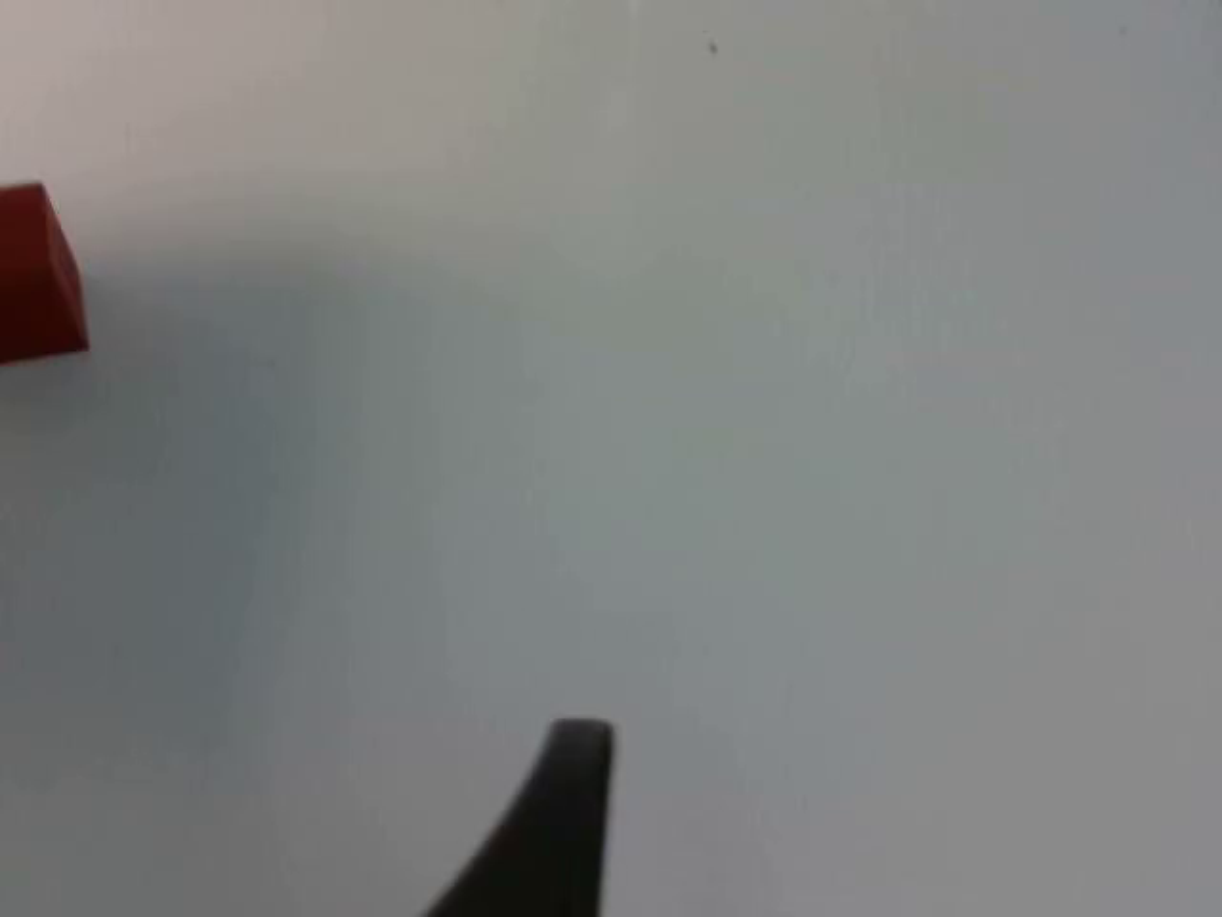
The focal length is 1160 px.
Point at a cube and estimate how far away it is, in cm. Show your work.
Location: (39, 274)
Edges: (44, 188), (44, 356)
Apparent size = 356 − 188 = 168 px
Actual size ≈ 6.3 cm
Distance from the camera = focal length × actual size / apparent size = 1160 × 6.3 / 168 = 43.5 cm
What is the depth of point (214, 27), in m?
0.564
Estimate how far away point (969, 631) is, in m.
0.418
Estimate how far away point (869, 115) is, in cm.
57.2
